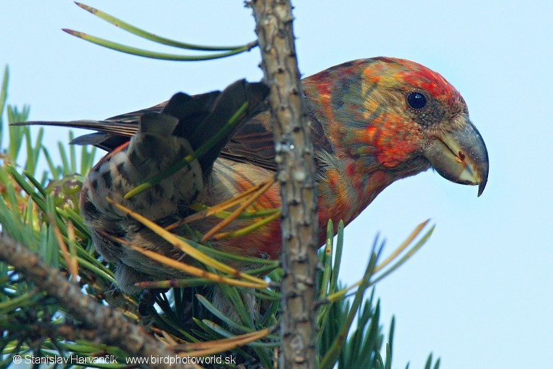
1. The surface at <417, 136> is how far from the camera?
31.5 centimetres.
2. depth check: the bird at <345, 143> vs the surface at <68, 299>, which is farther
The bird at <345, 143>, I'd say.
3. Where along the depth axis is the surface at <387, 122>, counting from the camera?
It's about 31.6 centimetres away.
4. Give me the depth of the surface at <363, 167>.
30.9 centimetres or so.
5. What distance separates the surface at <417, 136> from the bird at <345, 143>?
About 2.4 centimetres.
